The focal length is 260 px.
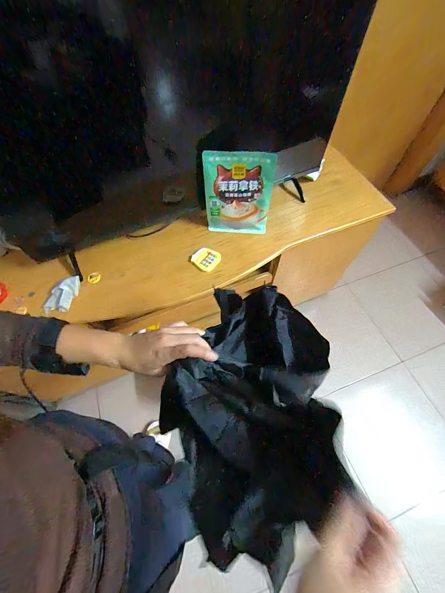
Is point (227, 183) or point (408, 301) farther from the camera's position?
point (408, 301)

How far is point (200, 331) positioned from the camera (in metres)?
0.41

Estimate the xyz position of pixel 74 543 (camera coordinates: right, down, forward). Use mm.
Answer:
(-147, 246, 257)

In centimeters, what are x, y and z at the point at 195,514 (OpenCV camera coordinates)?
(-3.5, 27.8, 32.8)

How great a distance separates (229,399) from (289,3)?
0.54 m

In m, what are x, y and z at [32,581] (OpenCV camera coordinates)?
(-0.172, 0.257, 0.233)

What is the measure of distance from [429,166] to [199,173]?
5.925 ft

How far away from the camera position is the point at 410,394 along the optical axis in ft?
4.26

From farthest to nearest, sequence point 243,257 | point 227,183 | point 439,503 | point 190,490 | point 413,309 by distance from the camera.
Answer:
point 413,309
point 439,503
point 243,257
point 227,183
point 190,490

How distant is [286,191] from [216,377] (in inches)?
31.39

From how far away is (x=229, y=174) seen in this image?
2.403 ft

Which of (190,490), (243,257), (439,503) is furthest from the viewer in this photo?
(439,503)

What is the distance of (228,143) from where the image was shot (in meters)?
0.73

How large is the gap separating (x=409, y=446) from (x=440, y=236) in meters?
1.33

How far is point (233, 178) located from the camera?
0.74m

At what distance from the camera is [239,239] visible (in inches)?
34.37

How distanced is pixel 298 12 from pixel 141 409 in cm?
151.7

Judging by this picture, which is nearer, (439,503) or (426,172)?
(439,503)

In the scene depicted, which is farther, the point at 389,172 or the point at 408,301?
the point at 389,172

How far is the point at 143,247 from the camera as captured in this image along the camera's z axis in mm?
856

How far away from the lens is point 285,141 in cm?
76.3

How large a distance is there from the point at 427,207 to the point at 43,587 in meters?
2.35

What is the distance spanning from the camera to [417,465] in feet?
4.01
